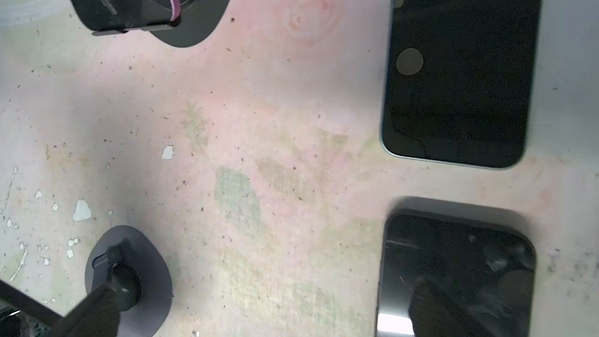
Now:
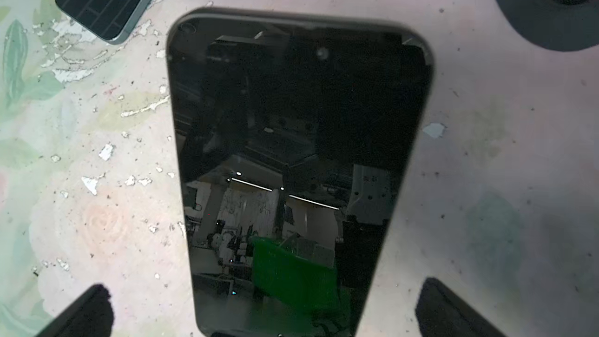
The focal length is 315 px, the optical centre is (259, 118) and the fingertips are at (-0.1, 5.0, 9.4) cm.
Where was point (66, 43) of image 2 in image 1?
out of view
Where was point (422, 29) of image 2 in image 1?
[127, 89]
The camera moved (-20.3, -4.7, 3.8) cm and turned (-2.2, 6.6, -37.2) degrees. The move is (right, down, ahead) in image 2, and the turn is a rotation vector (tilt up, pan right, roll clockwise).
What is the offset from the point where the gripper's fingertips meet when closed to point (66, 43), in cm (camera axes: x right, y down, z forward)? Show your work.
In image 1: out of view, so can't triangulate
Depth by eye ≈ 24.8 cm
Right of the camera ≈ -15.3 cm
Down from the camera ≈ -5.5 cm
Offset = (right, down, depth) - fingertips = (-15.3, -5.5, 24.8) - (-0.1, 5.0, 9.4) = (-15.2, -10.5, 15.4) cm
Would the fingertips close on that exact spot? no
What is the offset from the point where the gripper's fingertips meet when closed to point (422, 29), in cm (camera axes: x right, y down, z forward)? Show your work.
In image 1: (127, 89)
Lens distortion: small
Corrected for the turn = (127, 89) rotated by (2.2, -6.6, 37.2) degrees = (135, -15)
Shift in x = 135 - 422 = -287 px
Pixels from centre = 135 - 259 = -124 px
Depth = (focal length * move right - pixels from centre * move ahead) / shift = (315 * (-20.3) - (-124) * 3.8) / (-287) = (-6394.5 - (-471.2)) / (-287) = -5923.3 / (-287) = 20.6 cm
Right of the camera ≈ 10.7 cm
Down from the camera ≈ -5.5 cm
Offset = (right, down, depth) - fingertips = (10.7, -5.5, 20.6) - (-0.1, 5.0, 9.4) = (10.8, -10.5, 11.2) cm
Would the fingertips close on that exact spot? no
